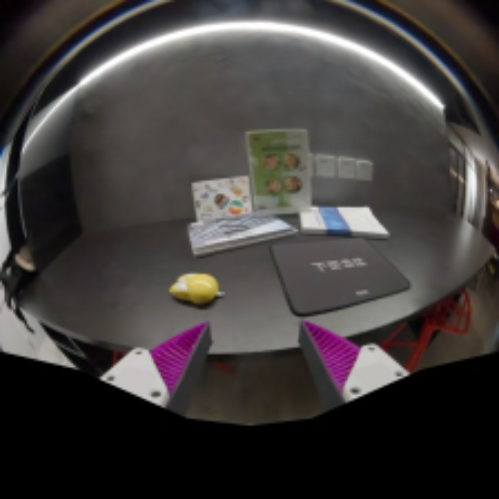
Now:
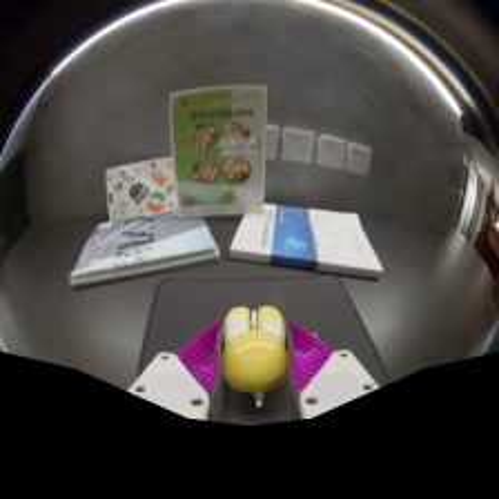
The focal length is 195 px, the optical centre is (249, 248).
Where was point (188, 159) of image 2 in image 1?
[262, 177]
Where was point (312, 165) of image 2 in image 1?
[336, 178]
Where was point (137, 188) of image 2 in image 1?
[220, 197]
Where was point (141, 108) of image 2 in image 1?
[216, 138]
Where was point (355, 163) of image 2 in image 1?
[362, 173]
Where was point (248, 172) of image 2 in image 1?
[300, 185]
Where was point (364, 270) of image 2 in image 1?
[377, 234]
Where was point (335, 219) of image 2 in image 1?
[355, 211]
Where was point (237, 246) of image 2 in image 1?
[306, 225]
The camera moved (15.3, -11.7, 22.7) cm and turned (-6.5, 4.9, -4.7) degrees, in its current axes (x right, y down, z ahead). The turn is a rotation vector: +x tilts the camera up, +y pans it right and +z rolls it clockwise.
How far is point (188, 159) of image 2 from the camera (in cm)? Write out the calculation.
In image 1: (262, 177)
Lens distortion: too large to triangulate
Estimated depth ~ 39.4 cm
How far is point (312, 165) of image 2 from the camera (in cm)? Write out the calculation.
In image 1: (336, 178)
Lens distortion: too large to triangulate
Estimated depth ~ 49.3 cm
